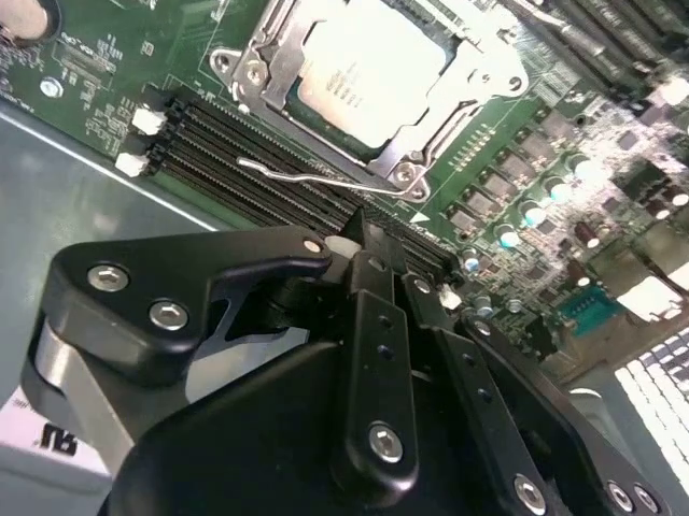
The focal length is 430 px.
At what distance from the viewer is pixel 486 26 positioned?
0.149 m

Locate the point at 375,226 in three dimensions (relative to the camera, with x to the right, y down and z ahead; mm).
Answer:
(12, -10, 154)

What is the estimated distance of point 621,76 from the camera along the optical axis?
154mm

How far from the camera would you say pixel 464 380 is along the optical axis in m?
0.088

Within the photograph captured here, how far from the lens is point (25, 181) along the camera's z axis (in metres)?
0.178

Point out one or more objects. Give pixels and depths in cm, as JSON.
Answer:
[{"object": "cpu", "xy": [373, 76], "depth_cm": 15.4}]

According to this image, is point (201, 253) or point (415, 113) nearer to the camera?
point (201, 253)

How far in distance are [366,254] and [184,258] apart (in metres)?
0.057

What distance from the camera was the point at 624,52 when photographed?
0.151m

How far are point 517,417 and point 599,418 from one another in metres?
0.118

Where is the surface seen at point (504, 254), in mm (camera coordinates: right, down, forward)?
(78, 0, 206)

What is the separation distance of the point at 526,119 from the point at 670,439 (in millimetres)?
137

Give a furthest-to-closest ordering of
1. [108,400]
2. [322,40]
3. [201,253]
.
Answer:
1. [322,40]
2. [201,253]
3. [108,400]

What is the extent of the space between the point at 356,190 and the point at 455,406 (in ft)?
0.400

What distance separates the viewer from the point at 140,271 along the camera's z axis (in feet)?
0.255

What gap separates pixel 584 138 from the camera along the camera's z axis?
6.78 inches

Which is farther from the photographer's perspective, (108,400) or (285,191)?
(285,191)

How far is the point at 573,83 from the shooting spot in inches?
6.30
